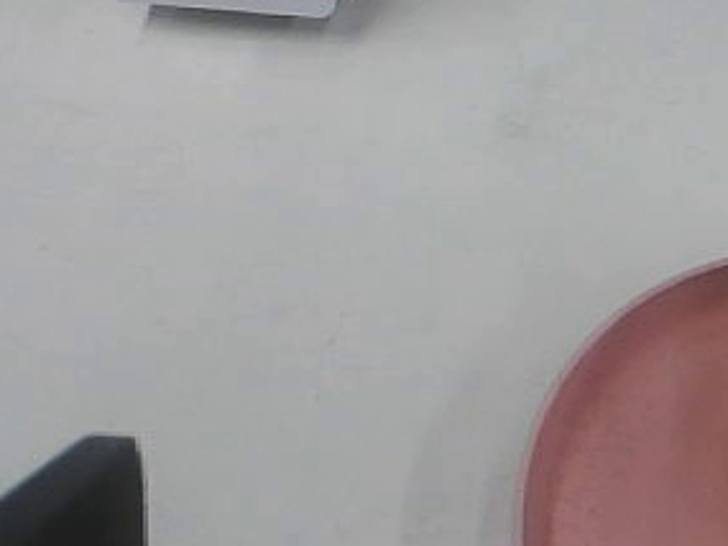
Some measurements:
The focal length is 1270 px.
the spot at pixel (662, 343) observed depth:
417 millimeters
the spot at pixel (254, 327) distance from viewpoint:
453 millimeters
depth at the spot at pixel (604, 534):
383 millimeters
